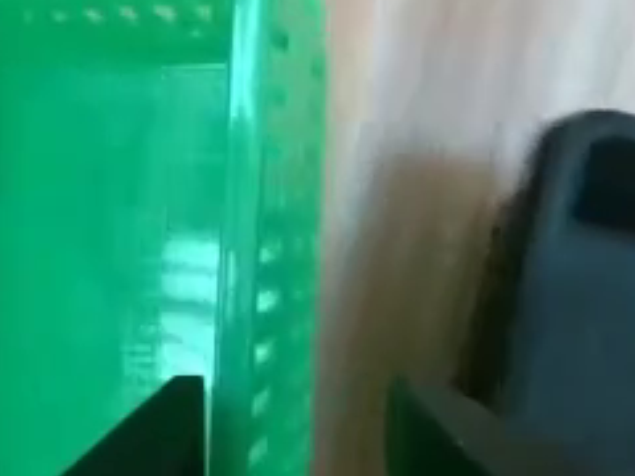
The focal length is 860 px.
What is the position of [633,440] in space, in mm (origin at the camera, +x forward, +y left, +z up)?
(223, -78, -51)

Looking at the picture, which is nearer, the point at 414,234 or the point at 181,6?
the point at 181,6

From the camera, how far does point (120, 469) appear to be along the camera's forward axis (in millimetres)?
74

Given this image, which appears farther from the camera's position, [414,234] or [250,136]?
[414,234]

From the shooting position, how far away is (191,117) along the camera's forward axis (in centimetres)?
18.1

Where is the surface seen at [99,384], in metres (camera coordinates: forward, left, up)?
(0.189, 0.050, -0.033)

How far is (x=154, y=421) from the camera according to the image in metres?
0.086

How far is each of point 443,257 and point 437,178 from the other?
0.020 meters

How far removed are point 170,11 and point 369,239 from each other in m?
0.082

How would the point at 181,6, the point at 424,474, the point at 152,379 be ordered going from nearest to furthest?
1. the point at 424,474
2. the point at 181,6
3. the point at 152,379

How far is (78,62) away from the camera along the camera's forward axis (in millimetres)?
183

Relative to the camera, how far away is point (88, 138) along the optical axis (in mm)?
186

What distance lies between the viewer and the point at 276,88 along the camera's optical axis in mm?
118

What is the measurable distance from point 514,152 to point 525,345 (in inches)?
2.63

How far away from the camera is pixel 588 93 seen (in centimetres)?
22.1

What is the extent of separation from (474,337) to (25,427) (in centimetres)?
11.1

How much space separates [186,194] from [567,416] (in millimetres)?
111

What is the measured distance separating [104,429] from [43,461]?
0.018 m

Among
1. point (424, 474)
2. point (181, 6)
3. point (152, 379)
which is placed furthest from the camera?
point (152, 379)

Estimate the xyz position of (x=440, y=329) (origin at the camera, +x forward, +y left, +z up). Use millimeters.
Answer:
(218, -30, -23)

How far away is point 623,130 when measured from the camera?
0.162m

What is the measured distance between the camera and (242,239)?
0.352 feet

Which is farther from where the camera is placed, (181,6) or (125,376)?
(125,376)
